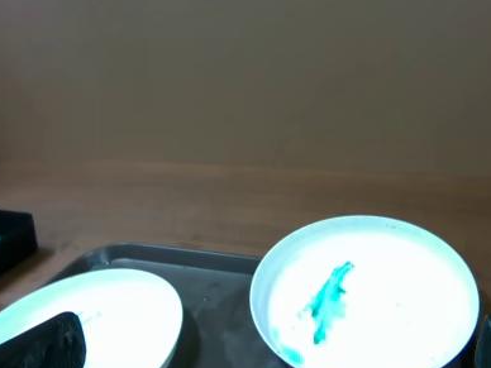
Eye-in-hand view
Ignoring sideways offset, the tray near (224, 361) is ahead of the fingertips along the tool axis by 16.2 cm.
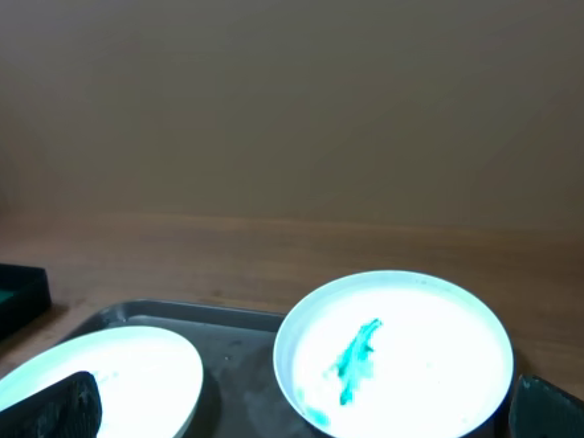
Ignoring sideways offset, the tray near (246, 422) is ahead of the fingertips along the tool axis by 16.2 cm.
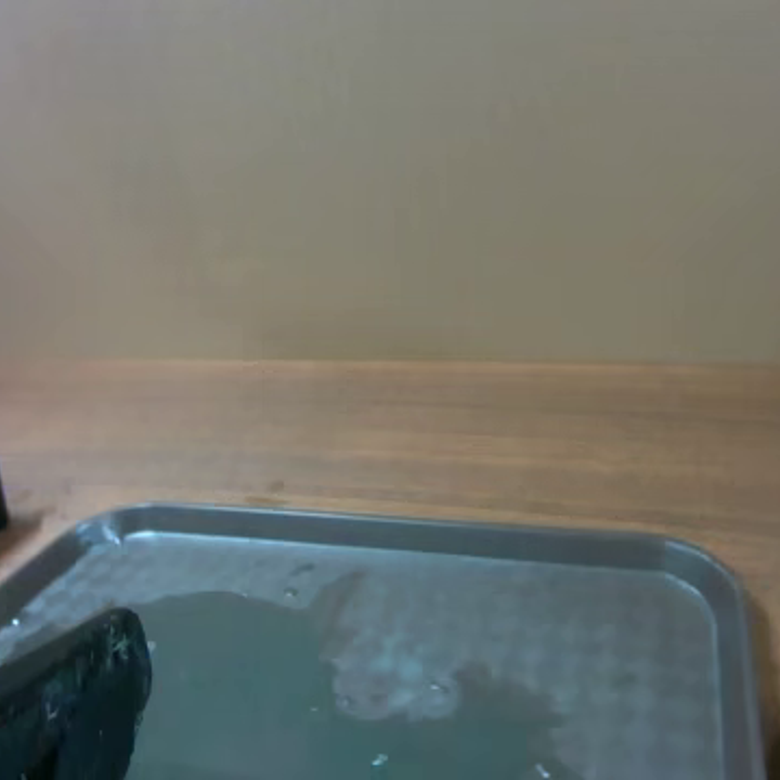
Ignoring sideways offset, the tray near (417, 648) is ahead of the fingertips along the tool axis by 18.4 cm.
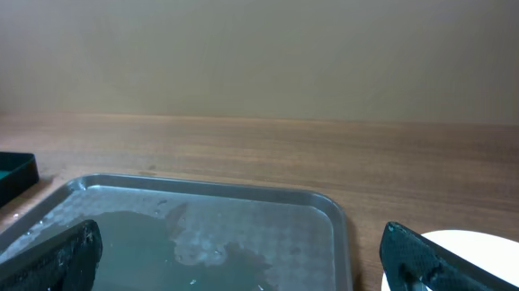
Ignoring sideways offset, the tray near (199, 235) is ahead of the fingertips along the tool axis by 18.5 cm.
